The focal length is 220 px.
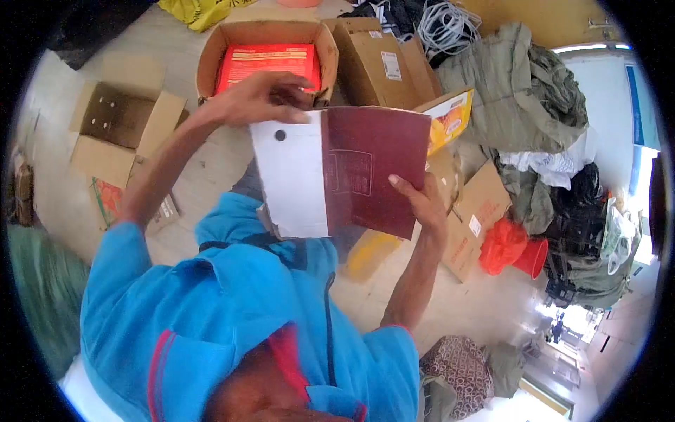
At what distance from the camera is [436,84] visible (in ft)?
2.181

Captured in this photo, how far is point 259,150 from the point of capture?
1.057 feet

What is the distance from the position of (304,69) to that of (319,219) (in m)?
0.444

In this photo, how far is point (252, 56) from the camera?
48.7 centimetres

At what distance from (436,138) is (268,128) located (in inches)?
23.58

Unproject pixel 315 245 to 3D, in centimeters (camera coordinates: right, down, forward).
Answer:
(-4.7, 9.0, 49.0)

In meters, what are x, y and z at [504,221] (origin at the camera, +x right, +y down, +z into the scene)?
(0.978, 0.091, 0.981)

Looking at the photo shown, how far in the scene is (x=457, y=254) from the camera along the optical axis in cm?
97.0

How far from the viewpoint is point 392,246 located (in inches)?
30.90

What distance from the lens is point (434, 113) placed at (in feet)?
1.840

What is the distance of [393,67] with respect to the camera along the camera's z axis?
701 millimetres

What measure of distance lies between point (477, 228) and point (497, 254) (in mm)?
255

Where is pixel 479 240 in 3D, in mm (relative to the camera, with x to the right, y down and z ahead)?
(793, 187, 998)

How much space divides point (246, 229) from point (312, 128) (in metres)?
0.229

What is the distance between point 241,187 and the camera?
460 mm

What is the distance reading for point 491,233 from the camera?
99.9 centimetres
